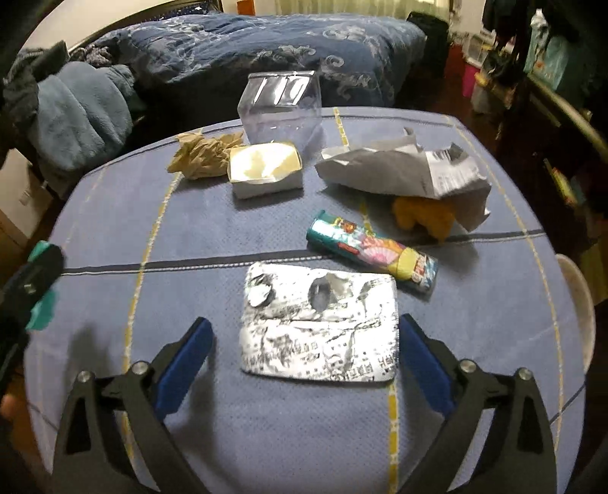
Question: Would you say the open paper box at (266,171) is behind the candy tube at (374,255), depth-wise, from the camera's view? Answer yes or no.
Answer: Yes

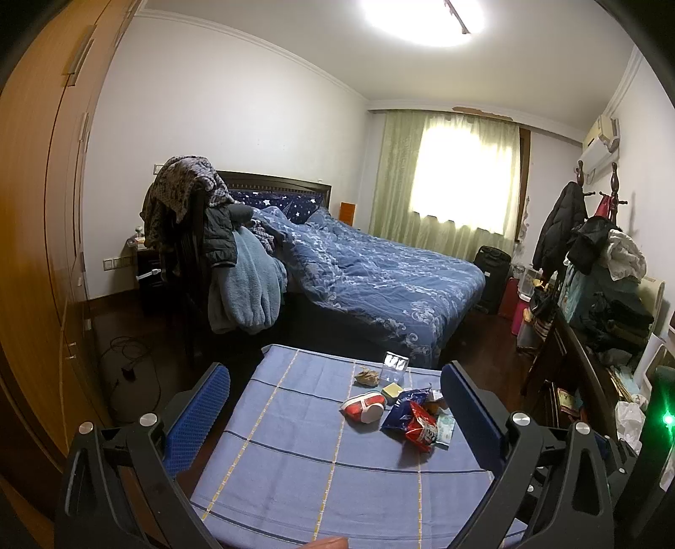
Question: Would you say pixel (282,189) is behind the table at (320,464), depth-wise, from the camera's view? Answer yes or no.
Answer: Yes

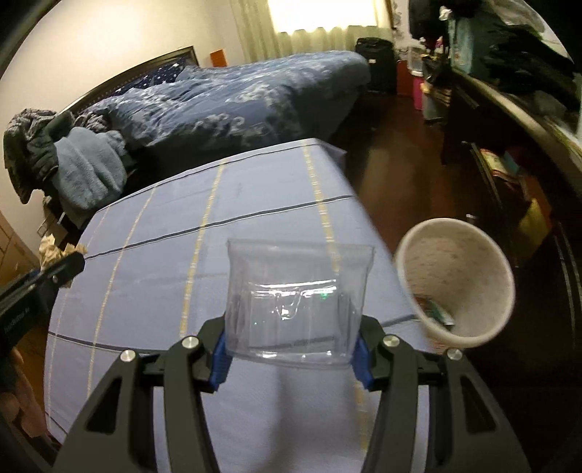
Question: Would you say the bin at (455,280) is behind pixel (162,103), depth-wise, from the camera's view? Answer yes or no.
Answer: No

